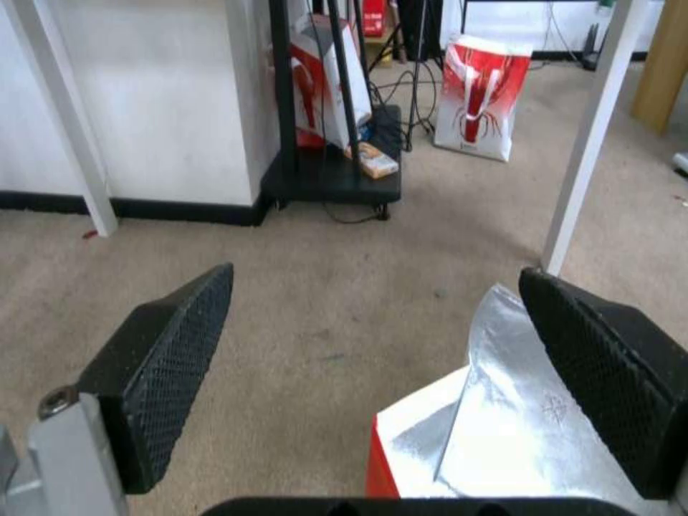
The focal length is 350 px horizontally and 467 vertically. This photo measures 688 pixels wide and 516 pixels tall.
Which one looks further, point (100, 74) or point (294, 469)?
point (100, 74)

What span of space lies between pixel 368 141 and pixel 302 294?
54.1 centimetres

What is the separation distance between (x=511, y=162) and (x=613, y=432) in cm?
135.9

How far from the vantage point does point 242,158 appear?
918 millimetres

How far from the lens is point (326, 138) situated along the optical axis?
44.51 inches

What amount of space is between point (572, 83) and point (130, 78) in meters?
2.29

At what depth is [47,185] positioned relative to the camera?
1020 millimetres

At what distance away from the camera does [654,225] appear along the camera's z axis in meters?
0.99

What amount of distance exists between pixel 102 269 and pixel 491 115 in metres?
1.25

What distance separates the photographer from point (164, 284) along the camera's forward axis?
0.83 meters

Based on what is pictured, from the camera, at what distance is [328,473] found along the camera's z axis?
0.51 m

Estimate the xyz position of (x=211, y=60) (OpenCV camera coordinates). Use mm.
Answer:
(-316, -355, 816)

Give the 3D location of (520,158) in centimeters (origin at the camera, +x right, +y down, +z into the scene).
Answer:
(66.9, -29.2, 131.6)

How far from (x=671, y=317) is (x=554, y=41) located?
7.337 ft

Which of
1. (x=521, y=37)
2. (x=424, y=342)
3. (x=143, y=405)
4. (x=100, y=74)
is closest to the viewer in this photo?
(x=143, y=405)

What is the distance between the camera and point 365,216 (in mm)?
1029

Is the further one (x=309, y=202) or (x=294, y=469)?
(x=309, y=202)

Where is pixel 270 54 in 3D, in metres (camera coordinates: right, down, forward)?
(-0.222, -0.459, 1.030)

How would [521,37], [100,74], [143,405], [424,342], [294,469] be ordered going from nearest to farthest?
1. [143,405]
2. [294,469]
3. [424,342]
4. [100,74]
5. [521,37]

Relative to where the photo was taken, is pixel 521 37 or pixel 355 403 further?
pixel 521 37

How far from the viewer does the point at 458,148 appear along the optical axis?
1340 millimetres

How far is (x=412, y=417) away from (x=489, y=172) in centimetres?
113.6

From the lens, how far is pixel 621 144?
1.39 metres
